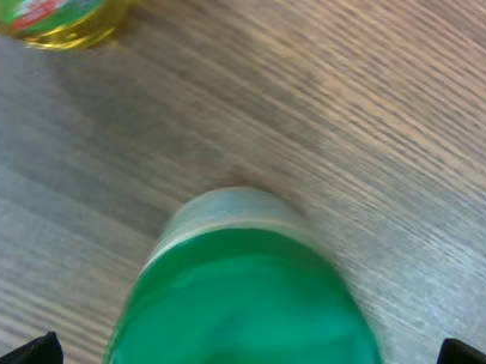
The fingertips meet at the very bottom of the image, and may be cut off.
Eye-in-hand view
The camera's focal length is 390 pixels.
Query: What planar nudge makes the fingers point straight at the bottle at column 243, row 353? No need to be exact.
Result: Left 1 mm, then up 10 mm
